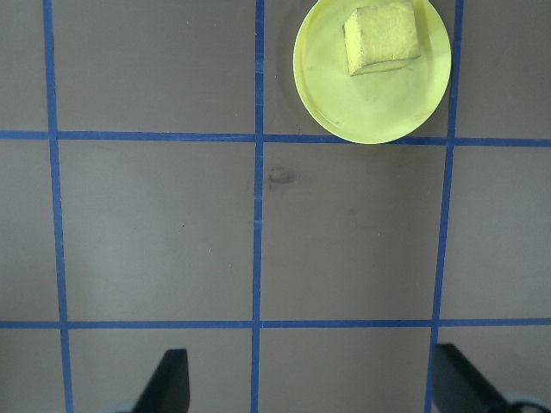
- What's the distance from my viewpoint to pixel (12,352)? Report lengths in cm. No need to be exact.
= 52
- distance camera pixel (498,207)
Report lengths in cm. No need to be exact.
= 51
- Please determine how far apart pixel (498,207) and pixel (115,91) are. Report lengths in cm. No need to be exact.
= 50
